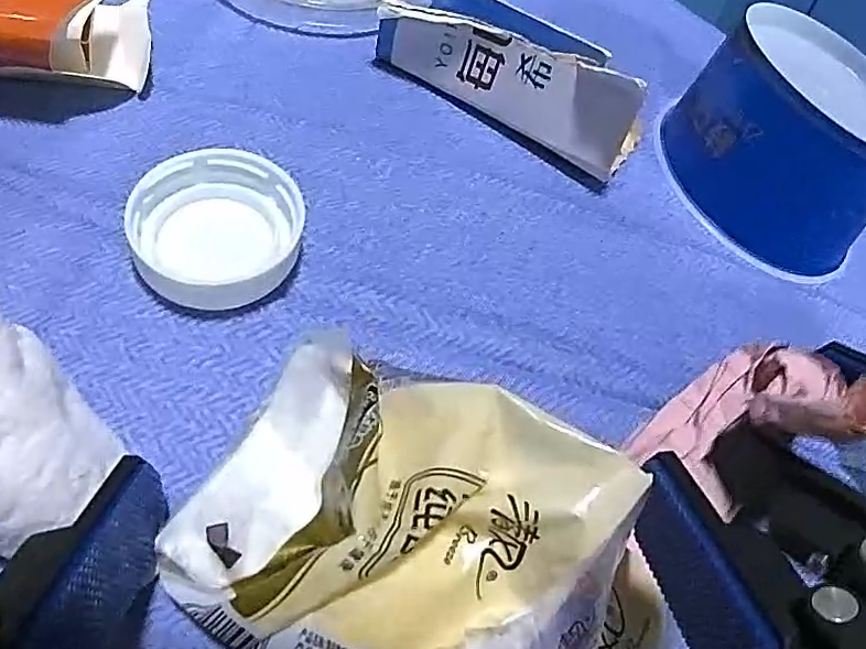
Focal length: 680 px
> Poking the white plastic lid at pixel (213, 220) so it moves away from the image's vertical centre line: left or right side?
Right
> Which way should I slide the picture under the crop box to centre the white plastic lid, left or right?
Right
